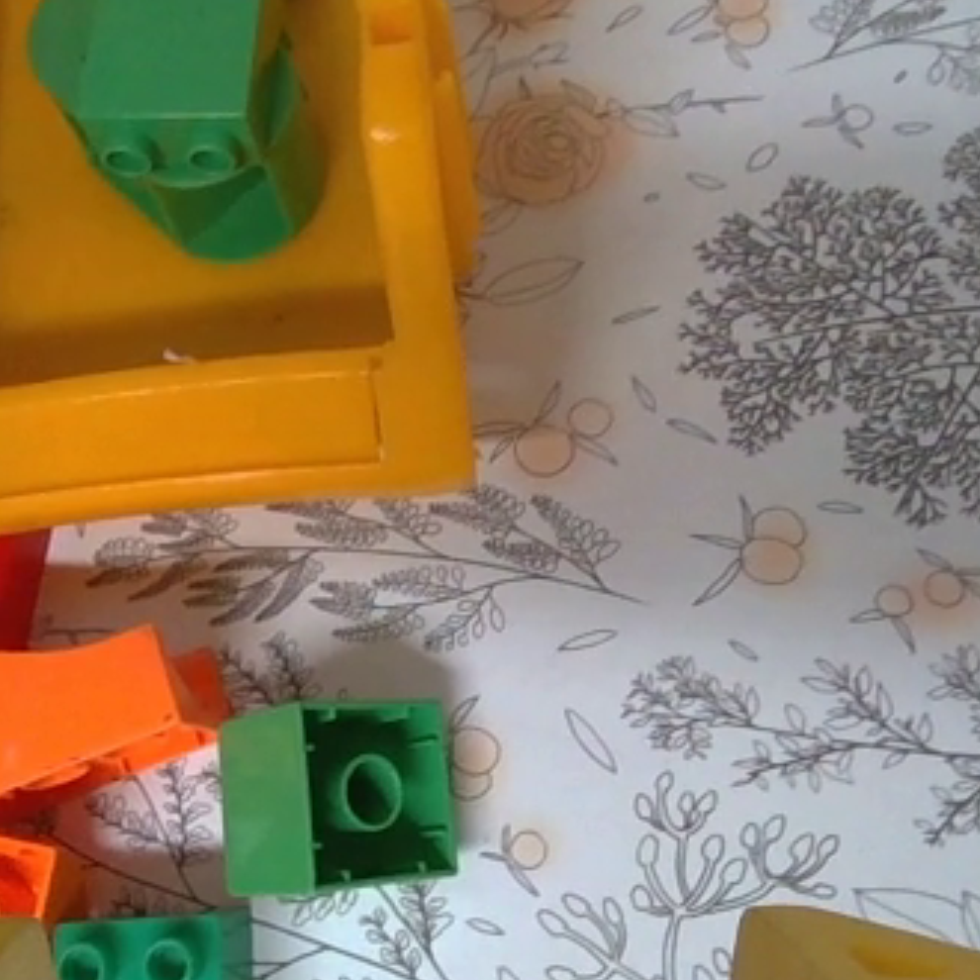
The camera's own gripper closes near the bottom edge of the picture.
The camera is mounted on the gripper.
[request] How far sideways must you move the gripper to be aligned with the yellow bin at <138, 423>?
[a] right: 43 millimetres
[b] left: 43 millimetres
[reply] [b]
[request] Forward gap along the gripper's pointing direction between gripper tips and the yellow bin at <138, 423>?
[a] 123 millimetres
[b] 64 millimetres
[reply] [a]
